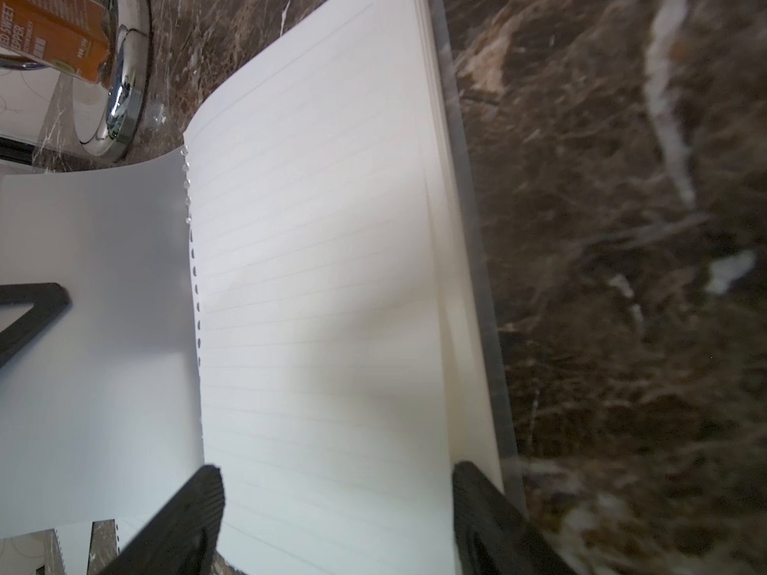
Operator: how much sideways and how much vertical for the gripper to target the small notebook at x=265, y=342
Reply in plain English.
Robot: For a straight-on approach to the small notebook at x=265, y=342, shift the end effector 34 mm to the left and 1 mm up.
Operator: How far is the lined page at x=324, y=412 beyond where the jaws currently end, along the gripper axis? Reply in plain English.
Robot: Counting only the direction the gripper points, the lined page at x=324, y=412 is ahead of the jaw tips by 36 mm.
Operator: Does the ray from the fingers go within 30 mm of the lined page at x=324, y=412?
Robot: Yes.
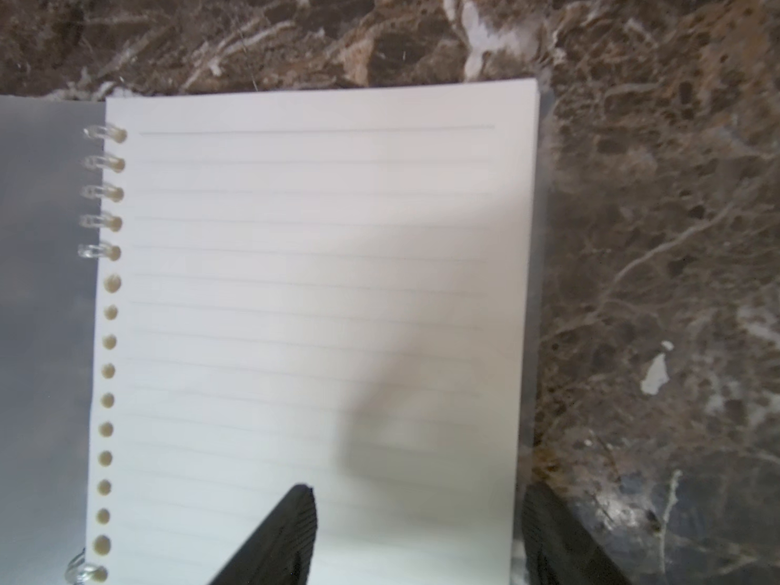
Operator: how much sideways and how much vertical for the gripper to target the lined page at x=313, y=356
Reply in plain English.
Robot: For a straight-on approach to the lined page at x=313, y=356, shift the end effector 34 mm to the left and 22 mm up.
Operator: How far is the lined page at x=313, y=356 beyond where the jaws currently end, along the gripper axis? Reply in plain English.
Robot: Counting only the direction the gripper points, the lined page at x=313, y=356 is ahead of the jaw tips by 31 mm.
